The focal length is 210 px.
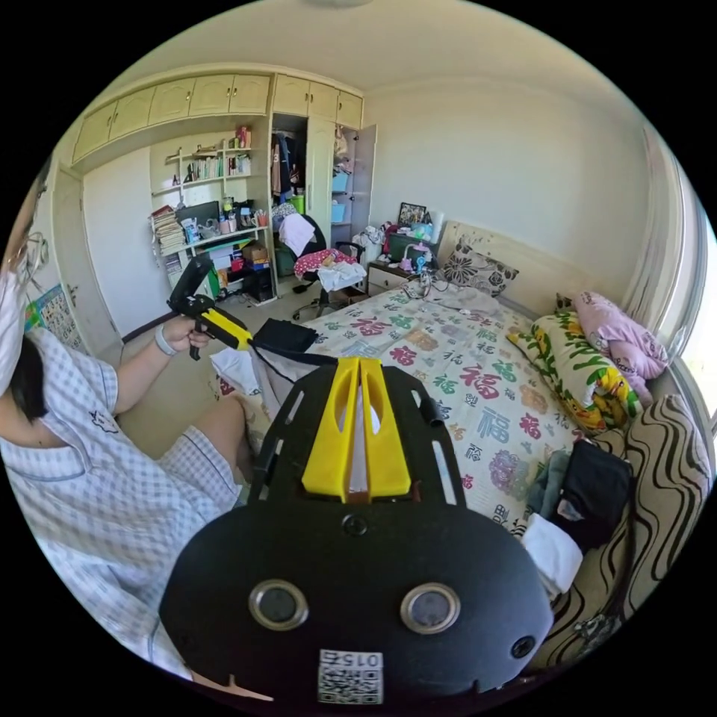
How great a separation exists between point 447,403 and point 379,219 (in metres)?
2.405

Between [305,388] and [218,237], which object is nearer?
[305,388]

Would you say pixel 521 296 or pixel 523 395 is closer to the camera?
pixel 523 395

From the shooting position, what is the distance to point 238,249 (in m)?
1.965

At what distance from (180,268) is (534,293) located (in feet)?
10.705

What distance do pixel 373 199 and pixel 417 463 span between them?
289.8 centimetres

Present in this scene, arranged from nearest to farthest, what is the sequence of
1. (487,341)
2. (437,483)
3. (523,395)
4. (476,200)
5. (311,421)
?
(437,483), (311,421), (523,395), (487,341), (476,200)

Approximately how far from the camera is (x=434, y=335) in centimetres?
112.0

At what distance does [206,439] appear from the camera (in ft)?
1.536

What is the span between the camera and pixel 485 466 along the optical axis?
56.7 centimetres

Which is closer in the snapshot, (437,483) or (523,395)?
(437,483)

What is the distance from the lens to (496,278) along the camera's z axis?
1.466 metres

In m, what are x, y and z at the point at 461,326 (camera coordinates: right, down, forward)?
(0.649, -0.250, 1.239)

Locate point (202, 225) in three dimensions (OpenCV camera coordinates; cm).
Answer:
(-160.4, -141.6, 149.0)

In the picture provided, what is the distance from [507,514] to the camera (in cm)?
43.7

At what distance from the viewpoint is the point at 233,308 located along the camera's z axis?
211.1cm

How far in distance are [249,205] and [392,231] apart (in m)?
1.603

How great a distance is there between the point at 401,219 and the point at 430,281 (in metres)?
1.023

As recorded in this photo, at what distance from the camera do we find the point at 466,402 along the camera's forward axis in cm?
77.1

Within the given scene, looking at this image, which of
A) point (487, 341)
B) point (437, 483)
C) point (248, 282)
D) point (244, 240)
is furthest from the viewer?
point (248, 282)

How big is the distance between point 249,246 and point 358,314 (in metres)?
1.779

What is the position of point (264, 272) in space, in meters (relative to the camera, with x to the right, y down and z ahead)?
(-1.043, -1.007, 2.042)

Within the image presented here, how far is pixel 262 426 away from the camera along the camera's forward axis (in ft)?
2.096
